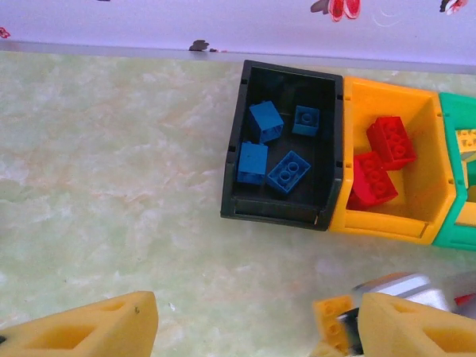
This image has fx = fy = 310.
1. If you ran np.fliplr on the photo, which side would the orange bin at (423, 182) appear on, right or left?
left
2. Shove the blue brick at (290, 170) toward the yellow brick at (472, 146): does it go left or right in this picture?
right
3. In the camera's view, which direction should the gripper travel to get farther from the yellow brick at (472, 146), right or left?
left
